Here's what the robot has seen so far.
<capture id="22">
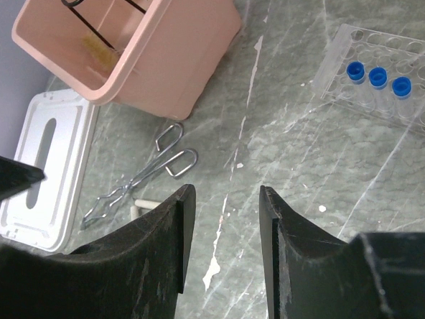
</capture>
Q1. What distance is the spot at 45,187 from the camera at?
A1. 22.6 inches

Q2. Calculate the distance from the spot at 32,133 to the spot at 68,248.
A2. 10.1 inches

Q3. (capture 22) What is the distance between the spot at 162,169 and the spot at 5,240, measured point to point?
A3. 16.1 inches

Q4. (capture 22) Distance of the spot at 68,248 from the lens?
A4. 20.7 inches

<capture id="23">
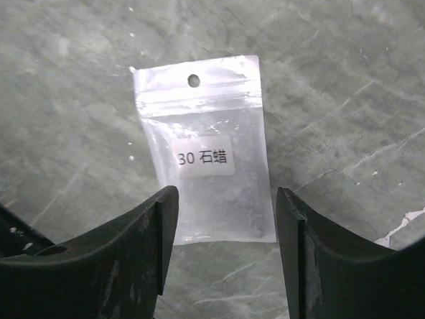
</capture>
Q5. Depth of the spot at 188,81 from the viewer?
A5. 5.6 inches

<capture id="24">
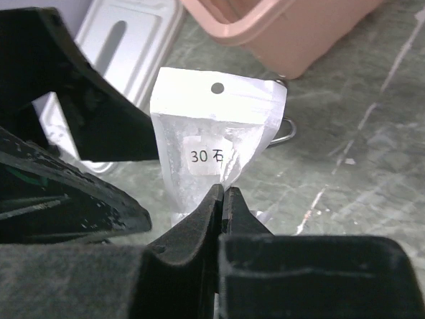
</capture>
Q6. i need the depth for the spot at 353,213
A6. 11.5 inches

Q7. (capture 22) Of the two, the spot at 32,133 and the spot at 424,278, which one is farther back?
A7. the spot at 32,133

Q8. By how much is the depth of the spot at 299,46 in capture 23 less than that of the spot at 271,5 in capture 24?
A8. 3.2 inches

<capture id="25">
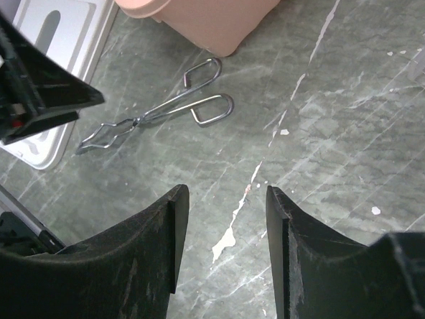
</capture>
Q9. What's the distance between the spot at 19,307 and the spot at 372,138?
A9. 11.3 inches

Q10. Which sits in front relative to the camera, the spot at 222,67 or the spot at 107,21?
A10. the spot at 222,67

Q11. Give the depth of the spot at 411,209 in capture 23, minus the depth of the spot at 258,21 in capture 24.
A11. -2.7 inches

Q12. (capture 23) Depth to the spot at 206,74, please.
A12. 5.5 inches

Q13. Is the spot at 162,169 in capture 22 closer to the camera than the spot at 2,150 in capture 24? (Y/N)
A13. N

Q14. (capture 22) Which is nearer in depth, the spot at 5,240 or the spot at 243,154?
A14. the spot at 243,154

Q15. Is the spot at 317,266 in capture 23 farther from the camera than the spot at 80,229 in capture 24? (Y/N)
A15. N

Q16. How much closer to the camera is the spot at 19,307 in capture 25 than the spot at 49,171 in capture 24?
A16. 3.6 inches

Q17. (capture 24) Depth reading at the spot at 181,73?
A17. 5.5 inches

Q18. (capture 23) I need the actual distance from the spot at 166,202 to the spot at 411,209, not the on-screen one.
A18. 4.7 inches

